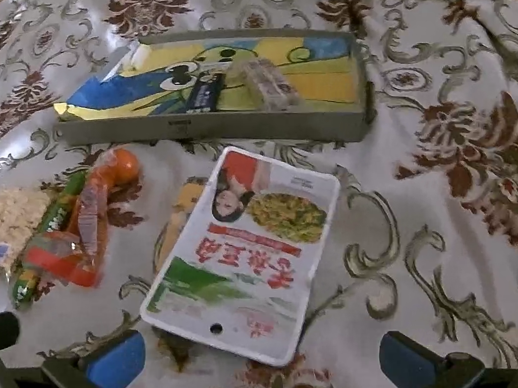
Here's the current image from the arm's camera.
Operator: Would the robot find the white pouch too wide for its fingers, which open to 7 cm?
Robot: yep
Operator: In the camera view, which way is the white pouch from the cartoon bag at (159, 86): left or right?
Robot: right
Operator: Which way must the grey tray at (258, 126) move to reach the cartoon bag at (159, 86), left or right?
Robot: left
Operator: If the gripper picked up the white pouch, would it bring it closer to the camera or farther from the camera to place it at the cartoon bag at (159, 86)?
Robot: farther
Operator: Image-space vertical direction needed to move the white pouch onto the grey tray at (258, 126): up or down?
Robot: up
